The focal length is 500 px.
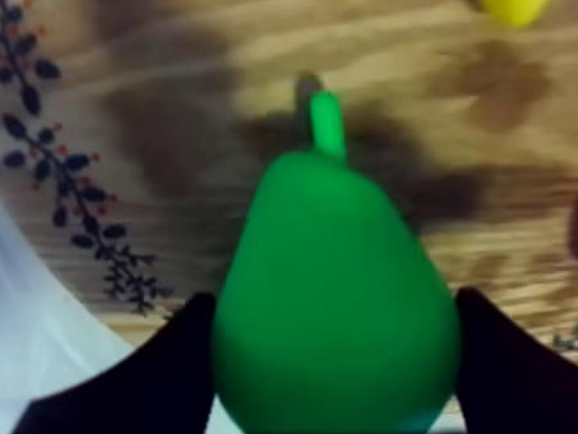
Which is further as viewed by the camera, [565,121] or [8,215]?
[8,215]

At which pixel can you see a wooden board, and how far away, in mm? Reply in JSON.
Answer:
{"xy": [40, 152], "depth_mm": 148}

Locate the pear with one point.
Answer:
(333,267)

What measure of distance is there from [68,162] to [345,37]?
96 mm

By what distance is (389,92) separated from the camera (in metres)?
0.138

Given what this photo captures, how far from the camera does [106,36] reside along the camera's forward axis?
5.15 inches

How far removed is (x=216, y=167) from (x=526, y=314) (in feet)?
0.430

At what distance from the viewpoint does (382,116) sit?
5.60 inches

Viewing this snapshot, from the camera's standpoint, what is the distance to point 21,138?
144 millimetres

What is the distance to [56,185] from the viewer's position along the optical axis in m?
0.155

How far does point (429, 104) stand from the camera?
139 mm

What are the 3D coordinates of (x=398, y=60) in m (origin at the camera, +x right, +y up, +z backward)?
(0.031, 0.044, -0.133)

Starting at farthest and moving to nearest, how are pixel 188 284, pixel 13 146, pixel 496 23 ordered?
pixel 188 284, pixel 13 146, pixel 496 23

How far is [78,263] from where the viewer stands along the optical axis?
171 millimetres

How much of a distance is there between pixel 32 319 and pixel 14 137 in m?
0.088

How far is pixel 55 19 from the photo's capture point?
0.415 feet

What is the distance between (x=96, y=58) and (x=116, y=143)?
29 mm

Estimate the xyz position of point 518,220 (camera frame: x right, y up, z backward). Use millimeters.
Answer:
(78, -1, -156)

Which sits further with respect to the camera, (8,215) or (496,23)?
(8,215)
